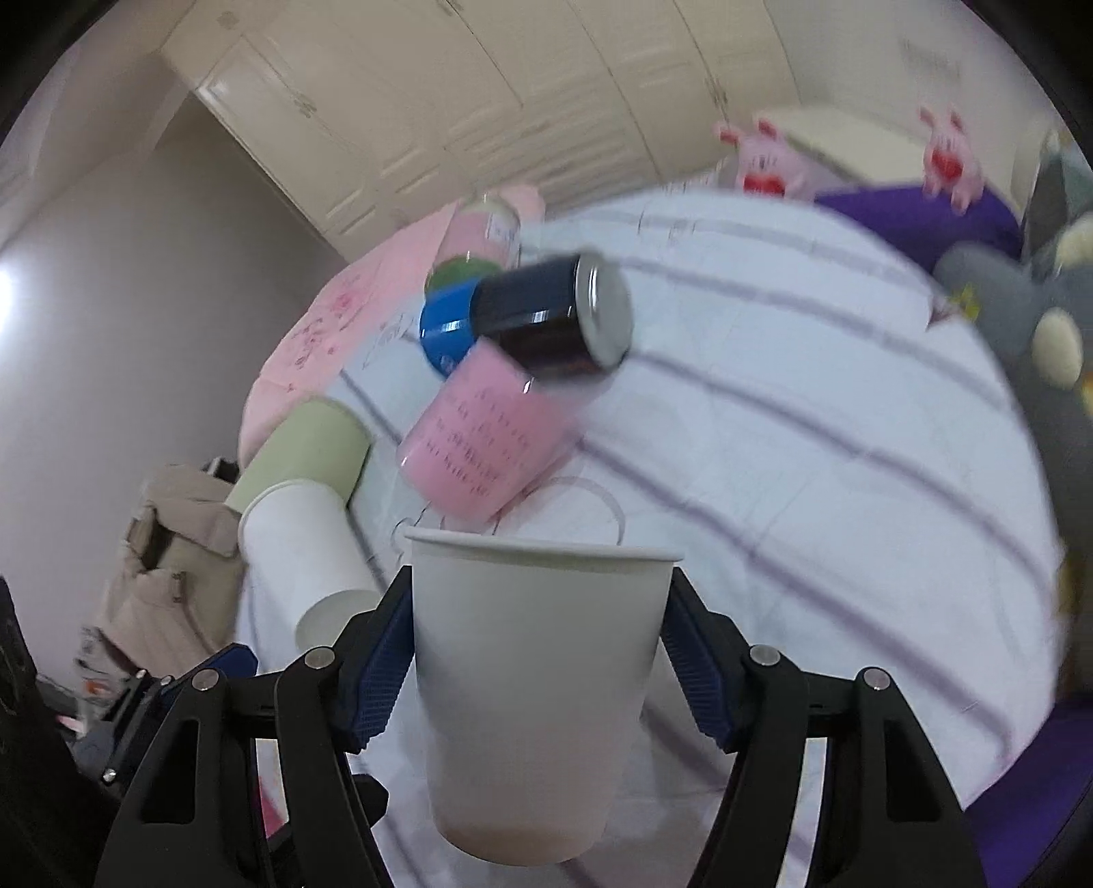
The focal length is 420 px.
If the lens is focused on the pink cup at x=487, y=436, should I tell the photographer to turn the focus nearer or farther to sharpen the white paper cup at x=533, y=639?
Answer:
nearer
Cutting away the image from the bottom up, is the white paper cup at x=533, y=639 gone before the pink cup at x=487, y=436?
Answer:
yes
Looking from the bottom of the picture upward, is the pink cup at x=487, y=436 seen earlier than the white paper cup at x=533, y=639?
Answer:
no
